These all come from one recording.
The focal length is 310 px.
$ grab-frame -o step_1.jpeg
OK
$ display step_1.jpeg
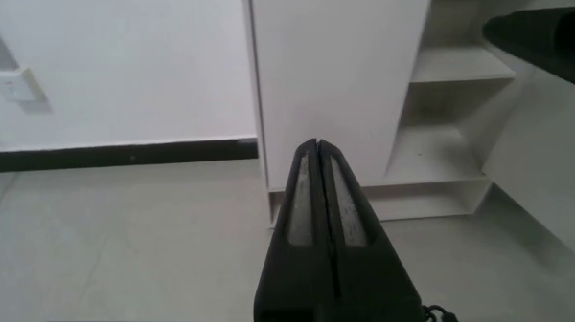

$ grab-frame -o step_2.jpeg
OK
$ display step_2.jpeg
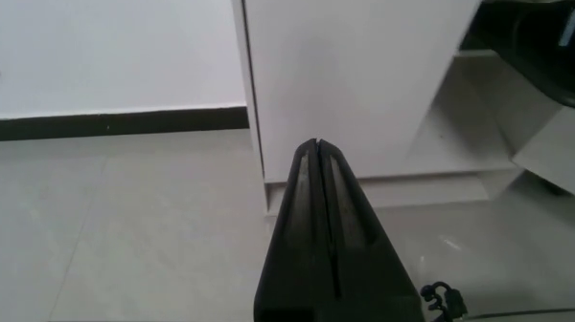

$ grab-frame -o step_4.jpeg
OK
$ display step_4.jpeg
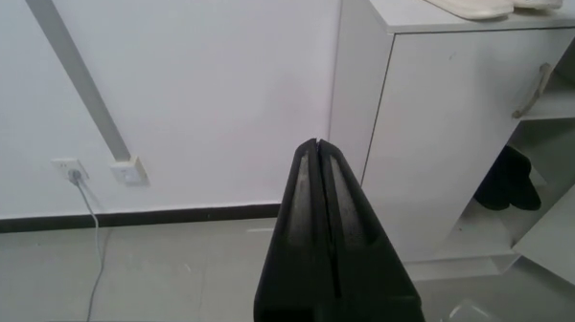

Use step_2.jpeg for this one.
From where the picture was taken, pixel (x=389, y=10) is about 35.2 centimeters away.
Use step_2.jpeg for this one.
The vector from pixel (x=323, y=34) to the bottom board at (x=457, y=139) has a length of 44.1 centimeters.
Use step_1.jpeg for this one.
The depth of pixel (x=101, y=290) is 67.7 centimeters.
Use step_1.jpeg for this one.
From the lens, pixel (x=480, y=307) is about 66.2 centimeters away.
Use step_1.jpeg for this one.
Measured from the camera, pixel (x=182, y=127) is 89.8 centimeters away.
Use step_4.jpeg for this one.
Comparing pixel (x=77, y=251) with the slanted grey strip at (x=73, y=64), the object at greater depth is pixel (x=77, y=251).
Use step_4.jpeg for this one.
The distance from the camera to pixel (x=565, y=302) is 100.7 centimeters.
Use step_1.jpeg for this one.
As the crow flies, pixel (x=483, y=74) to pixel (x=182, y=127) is 75.8 centimeters.
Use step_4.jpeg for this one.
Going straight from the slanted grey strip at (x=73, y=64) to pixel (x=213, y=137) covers 36.5 centimeters.
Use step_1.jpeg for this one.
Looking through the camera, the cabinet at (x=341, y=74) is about 52.9 centimeters away.
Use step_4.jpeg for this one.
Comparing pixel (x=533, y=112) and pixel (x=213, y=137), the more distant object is pixel (x=213, y=137).
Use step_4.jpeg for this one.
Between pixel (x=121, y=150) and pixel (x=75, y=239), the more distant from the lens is pixel (x=75, y=239).
